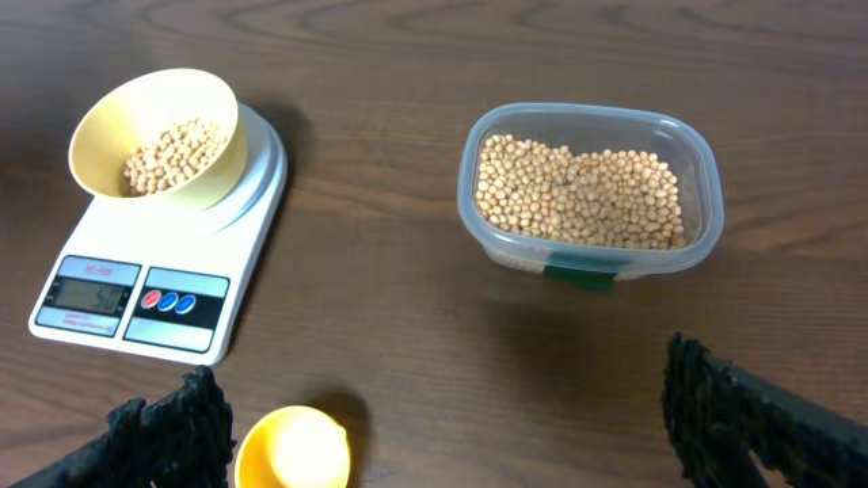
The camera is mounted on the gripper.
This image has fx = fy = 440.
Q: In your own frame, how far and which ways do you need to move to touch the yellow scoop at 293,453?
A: 8.3 cm left; 15.6 cm down; 11.6 cm forward
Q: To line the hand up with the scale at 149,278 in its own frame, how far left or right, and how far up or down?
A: 20.8 cm left; 8.8 cm down
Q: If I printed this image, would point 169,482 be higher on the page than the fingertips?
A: no
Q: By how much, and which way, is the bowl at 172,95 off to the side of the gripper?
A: 20.3 cm left
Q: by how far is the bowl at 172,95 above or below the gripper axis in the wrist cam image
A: 3.3 cm up
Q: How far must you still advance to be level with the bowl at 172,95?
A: 28.6 cm
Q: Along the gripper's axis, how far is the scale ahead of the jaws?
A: 20.9 cm
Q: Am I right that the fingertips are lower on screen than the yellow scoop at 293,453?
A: no
